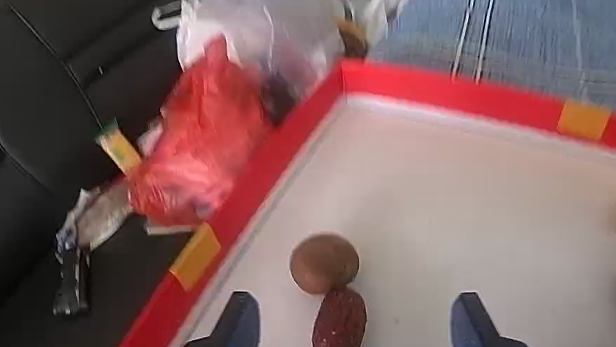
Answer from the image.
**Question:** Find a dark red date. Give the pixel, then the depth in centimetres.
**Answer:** (339, 326), 14.4 cm

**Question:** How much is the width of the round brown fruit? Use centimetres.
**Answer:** 2.6 cm

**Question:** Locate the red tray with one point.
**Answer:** (434, 89)

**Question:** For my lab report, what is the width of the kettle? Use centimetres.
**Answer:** I can't find the kettle in this picture.

